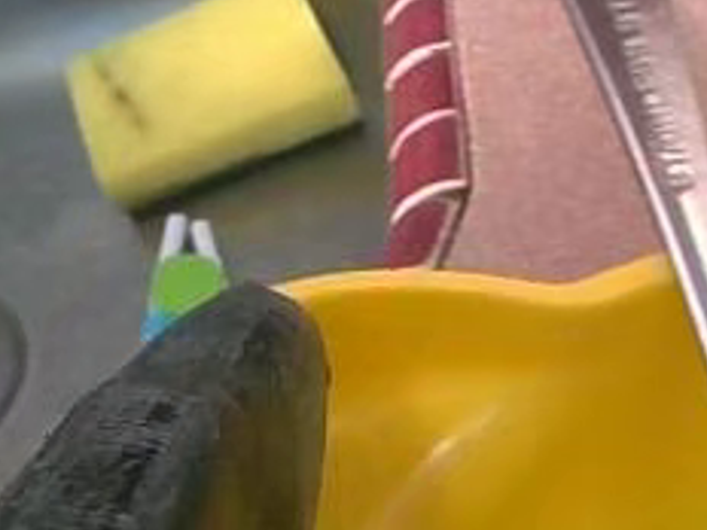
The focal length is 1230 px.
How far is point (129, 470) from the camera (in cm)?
7.2
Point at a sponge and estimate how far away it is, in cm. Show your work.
Pixel: (236, 80)
Edges: (82, 136), (327, 41)
Span in the image = √((327 − 82)² + (136 − 41)²) = 263 px
True span ≈ 9.2 cm
Distance from the camera = focal length × true span ÷ span in the image = 1230 × 9.2 ÷ 263 = 43.0 cm
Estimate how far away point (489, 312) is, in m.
0.11
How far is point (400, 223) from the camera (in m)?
0.21
